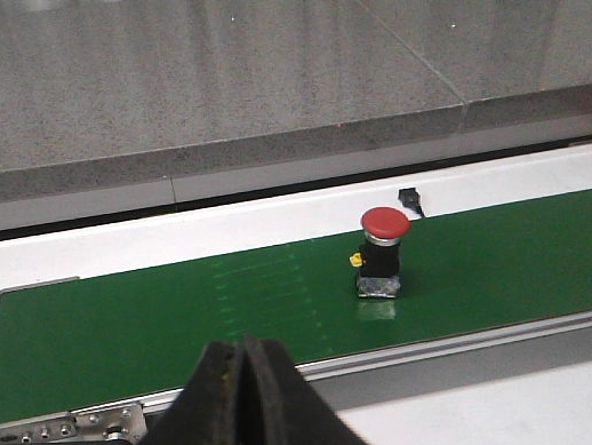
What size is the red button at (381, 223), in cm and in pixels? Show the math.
Real span ≈ 3.8 cm
Opposite edges: (361, 223), (409, 223)
Span in pixels = 409 - 361 = 48 px
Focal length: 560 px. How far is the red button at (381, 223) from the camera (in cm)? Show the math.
Distance = focal length × real span / span in pixels = 560 × 3.8 / 48 = 44.3 cm
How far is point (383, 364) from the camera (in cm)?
45.2
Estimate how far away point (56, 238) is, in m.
0.703
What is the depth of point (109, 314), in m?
0.501
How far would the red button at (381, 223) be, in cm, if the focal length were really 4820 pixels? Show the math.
Distance = focal length × real span / span in pixels = 4820 × 3.8 / 48 = 381.6 cm
